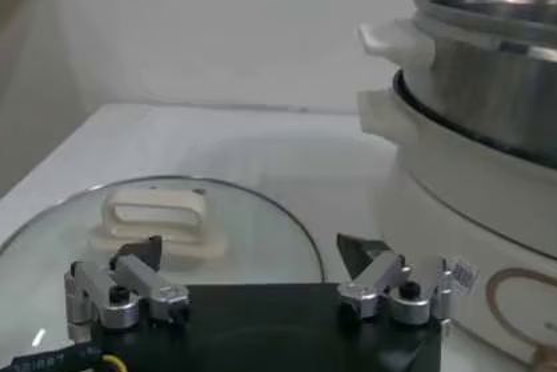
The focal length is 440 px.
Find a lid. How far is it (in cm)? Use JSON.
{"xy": [237, 240], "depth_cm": 41.4}
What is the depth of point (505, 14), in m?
0.392
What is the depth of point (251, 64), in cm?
70.3
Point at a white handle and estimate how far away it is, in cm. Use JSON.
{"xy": [393, 42], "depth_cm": 30.8}
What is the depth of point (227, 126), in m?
0.667
